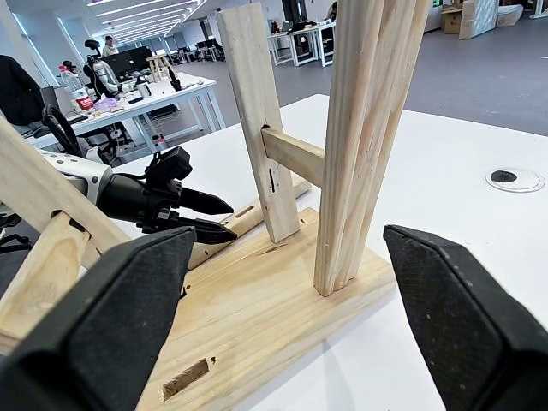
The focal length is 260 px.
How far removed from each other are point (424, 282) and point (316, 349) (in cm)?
16.7

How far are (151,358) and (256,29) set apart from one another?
211mm

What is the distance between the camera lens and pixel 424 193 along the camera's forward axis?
347mm

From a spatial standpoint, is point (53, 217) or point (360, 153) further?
point (53, 217)

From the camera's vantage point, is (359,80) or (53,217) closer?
(359,80)

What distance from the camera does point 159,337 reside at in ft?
0.243

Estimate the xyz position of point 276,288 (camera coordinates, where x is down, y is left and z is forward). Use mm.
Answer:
(67, 7, 251)

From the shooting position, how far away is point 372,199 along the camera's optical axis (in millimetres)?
158

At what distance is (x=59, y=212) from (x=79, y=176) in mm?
72

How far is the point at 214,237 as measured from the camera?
0.305 metres

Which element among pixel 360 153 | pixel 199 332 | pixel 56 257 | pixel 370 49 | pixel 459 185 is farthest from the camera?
pixel 459 185

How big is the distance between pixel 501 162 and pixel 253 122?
0.353 metres

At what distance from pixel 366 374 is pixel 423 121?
500 mm

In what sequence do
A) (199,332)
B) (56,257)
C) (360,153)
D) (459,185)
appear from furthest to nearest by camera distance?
(459,185), (199,332), (56,257), (360,153)

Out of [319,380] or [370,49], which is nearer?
[370,49]

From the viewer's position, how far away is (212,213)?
357mm

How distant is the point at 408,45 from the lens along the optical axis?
10.3 centimetres

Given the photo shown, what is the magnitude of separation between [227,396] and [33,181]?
8.10 inches

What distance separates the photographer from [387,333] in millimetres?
212

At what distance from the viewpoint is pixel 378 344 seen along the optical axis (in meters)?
0.207

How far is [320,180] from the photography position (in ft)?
0.570

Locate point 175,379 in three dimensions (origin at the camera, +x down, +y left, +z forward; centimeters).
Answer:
(12.6, 8.5, 20.4)

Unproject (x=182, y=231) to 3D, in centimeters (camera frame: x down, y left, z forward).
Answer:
(0.5, 3.6, 9.2)
